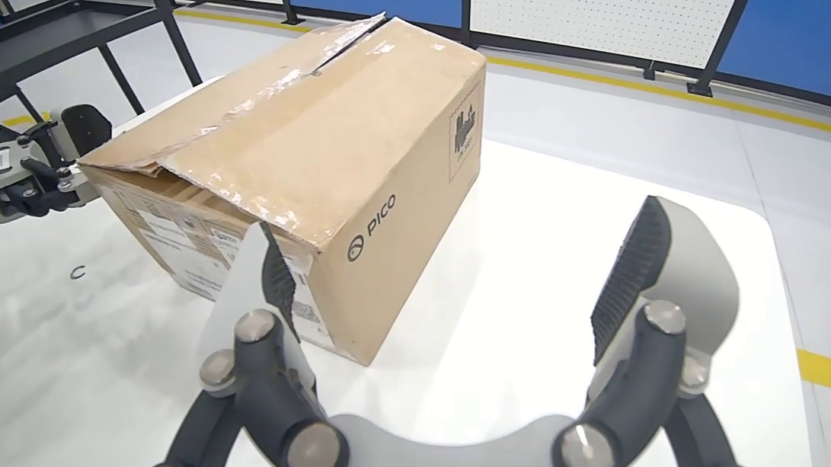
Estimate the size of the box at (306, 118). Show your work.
True span ≈ 32.8 cm
Endpoints: (205, 297), (363, 20)
Span in pixels = √((363 − 205)² + (297 − 20)²) = 319 px
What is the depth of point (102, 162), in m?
0.258
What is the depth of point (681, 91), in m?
2.175
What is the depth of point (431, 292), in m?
0.382
